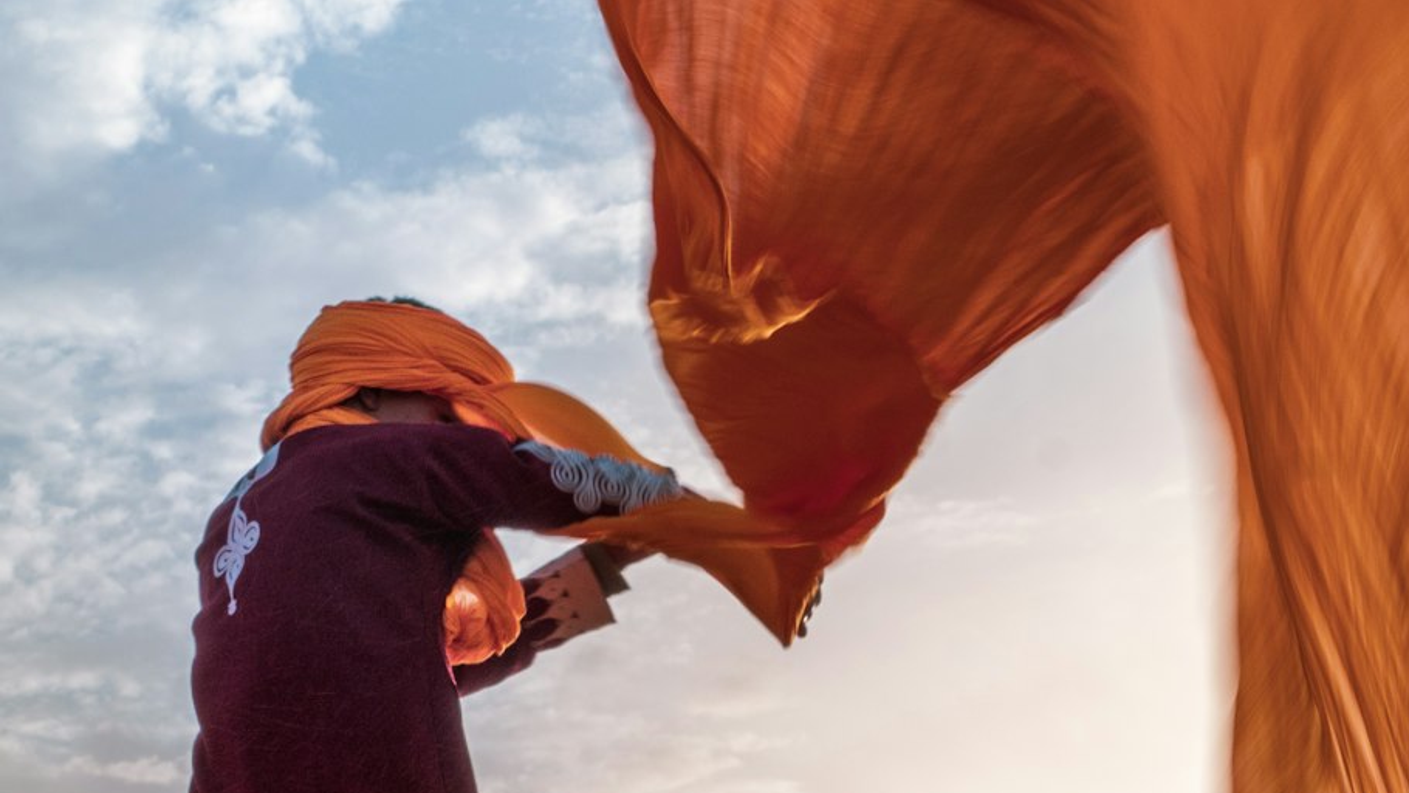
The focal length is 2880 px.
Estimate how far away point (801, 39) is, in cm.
396.4
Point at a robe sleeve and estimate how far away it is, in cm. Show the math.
Pixel: (513, 484)
Edge pixels: (387, 473), (680, 493)
Apparent span = √((680 − 387)² + (493 − 473)²) = 294 px
Physical span ≈ 48.8 cm
Distance from the camera = focal length × physical span ÷ apparent span = 2880 × 48.8 ÷ 294 = 478.0 cm
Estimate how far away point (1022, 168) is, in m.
3.931
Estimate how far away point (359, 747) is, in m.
4.578
